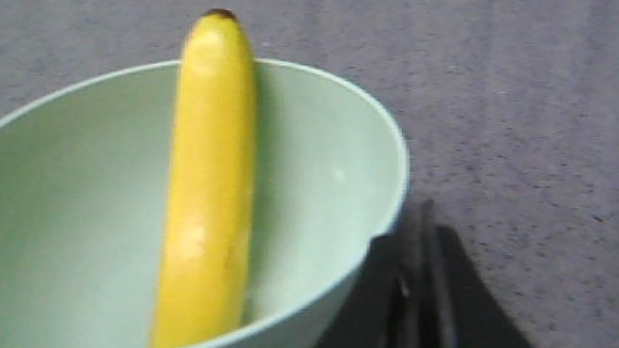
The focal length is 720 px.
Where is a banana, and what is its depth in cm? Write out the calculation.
Position in the image: (210, 198)
Endpoints: (170, 178), (252, 187)
Apparent size = √((252 − 170)² + (187 − 178)²) = 82 px
Real size ≈ 3.8 cm
Distance from the camera = focal length × real size / apparent size = 720 × 3.8 / 82 = 33.4 cm
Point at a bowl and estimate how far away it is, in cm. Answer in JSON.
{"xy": [54, 195], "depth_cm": 35.6}
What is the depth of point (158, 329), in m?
0.314
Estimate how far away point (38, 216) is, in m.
0.347
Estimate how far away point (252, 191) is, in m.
0.356
